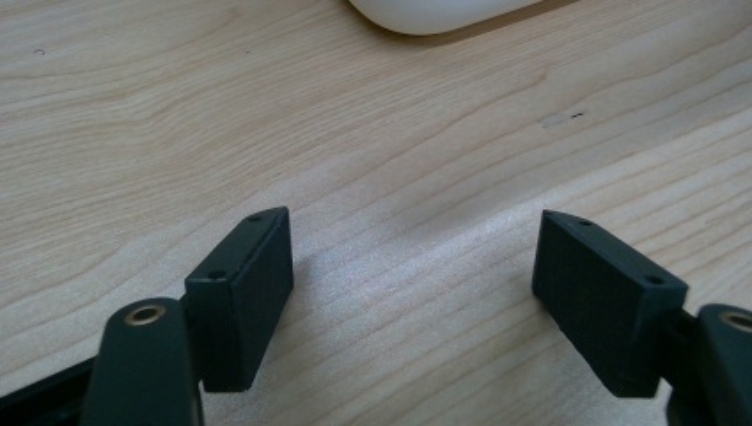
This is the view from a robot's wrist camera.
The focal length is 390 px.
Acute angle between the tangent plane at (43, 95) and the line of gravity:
90°
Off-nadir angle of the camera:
29°
